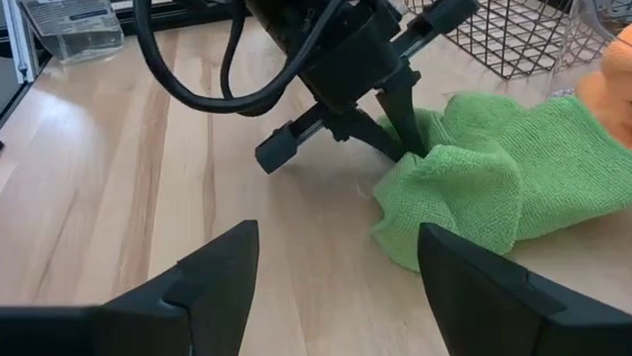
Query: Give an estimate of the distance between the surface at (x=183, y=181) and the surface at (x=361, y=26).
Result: 7.6 inches
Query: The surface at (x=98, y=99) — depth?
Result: 16.3 inches
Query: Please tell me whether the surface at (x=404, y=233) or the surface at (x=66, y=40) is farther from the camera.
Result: The surface at (x=66, y=40)
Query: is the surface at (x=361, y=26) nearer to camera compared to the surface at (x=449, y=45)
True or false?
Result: True
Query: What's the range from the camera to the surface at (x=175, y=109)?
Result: 15.2 inches
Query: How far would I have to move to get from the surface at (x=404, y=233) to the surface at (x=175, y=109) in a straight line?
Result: 11.3 inches
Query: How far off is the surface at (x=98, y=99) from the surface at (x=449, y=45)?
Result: 17.0 inches
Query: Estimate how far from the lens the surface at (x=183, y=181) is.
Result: 12.0 inches
